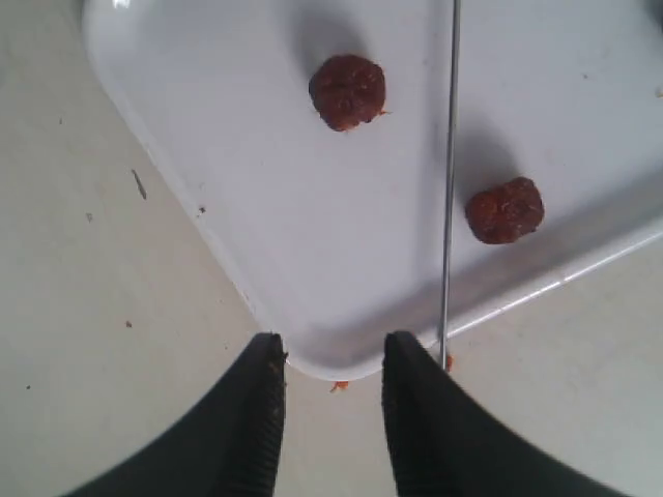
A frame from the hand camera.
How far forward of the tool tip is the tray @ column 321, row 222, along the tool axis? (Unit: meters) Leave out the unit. 0.099
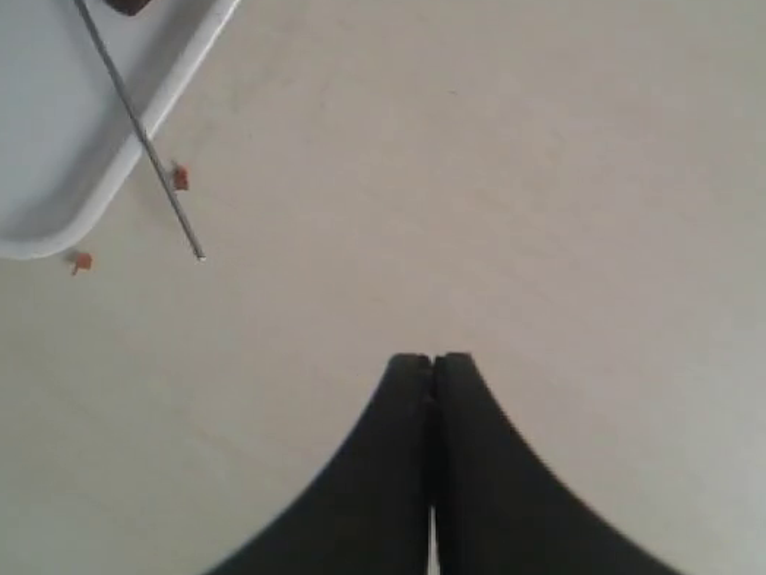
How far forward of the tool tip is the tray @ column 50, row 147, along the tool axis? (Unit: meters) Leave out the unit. 0.148
